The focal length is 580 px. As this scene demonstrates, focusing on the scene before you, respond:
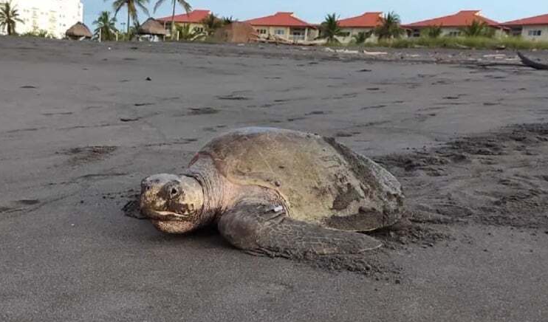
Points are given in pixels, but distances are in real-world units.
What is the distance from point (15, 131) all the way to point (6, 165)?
119 cm

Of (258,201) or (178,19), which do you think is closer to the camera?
(258,201)

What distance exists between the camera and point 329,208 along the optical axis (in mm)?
2562

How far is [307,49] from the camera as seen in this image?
20425 mm

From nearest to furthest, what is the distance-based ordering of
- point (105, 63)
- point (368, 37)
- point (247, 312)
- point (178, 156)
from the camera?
1. point (247, 312)
2. point (178, 156)
3. point (105, 63)
4. point (368, 37)

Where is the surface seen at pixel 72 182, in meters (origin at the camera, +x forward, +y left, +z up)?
(3.40, 1.17, -0.13)

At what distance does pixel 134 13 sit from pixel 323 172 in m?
49.2

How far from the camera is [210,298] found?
1.89 metres

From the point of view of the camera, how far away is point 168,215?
232cm

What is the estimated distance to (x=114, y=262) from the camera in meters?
2.19

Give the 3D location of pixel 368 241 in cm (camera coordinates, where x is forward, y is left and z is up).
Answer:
(233, -38, -32)

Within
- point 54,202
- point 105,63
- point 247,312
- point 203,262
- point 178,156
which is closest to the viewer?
point 247,312

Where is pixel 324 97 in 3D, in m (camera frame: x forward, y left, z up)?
(7.68, -0.67, 0.83)

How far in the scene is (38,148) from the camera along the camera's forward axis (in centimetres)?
425

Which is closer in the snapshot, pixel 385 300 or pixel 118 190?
pixel 385 300

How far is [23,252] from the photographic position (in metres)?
2.26

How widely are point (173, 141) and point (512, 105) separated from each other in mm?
4425

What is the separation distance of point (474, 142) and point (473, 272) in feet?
9.32

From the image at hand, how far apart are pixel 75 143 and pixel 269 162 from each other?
8.11 ft

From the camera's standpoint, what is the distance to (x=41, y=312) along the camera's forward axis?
175 centimetres

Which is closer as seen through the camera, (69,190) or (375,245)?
(375,245)

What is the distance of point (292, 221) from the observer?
7.87ft

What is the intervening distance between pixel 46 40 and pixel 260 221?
17.4 metres
